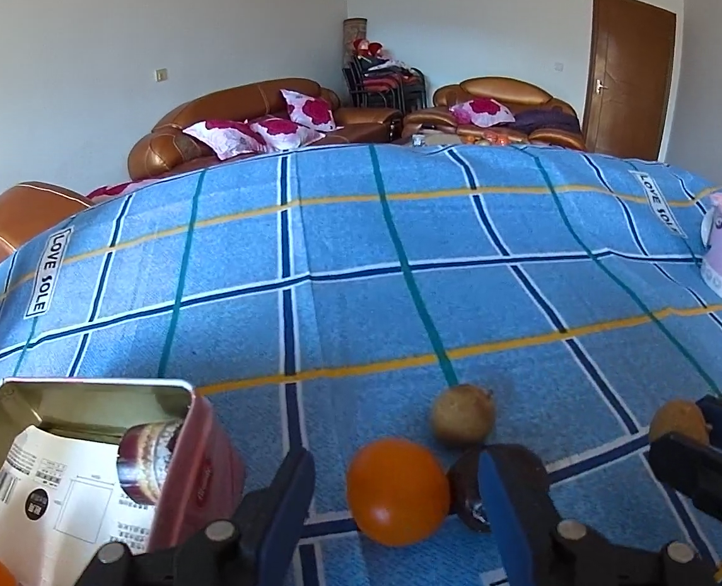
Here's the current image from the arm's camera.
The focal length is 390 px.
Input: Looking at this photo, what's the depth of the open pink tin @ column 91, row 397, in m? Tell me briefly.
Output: 0.14 m or so.
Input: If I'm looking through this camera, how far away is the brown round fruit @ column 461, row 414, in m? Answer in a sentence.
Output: The camera is 0.14 m from the brown round fruit @ column 461, row 414.
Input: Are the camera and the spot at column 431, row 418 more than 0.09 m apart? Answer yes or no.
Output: yes
